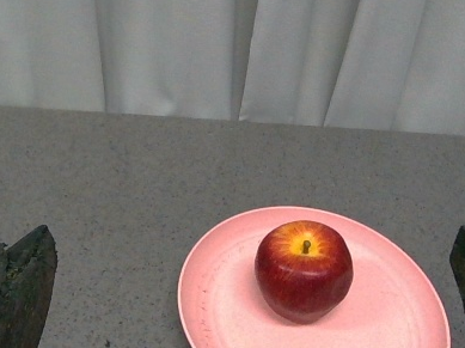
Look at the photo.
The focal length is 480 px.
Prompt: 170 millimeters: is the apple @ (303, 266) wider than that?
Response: No

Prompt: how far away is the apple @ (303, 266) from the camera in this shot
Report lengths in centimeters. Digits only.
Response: 37.3

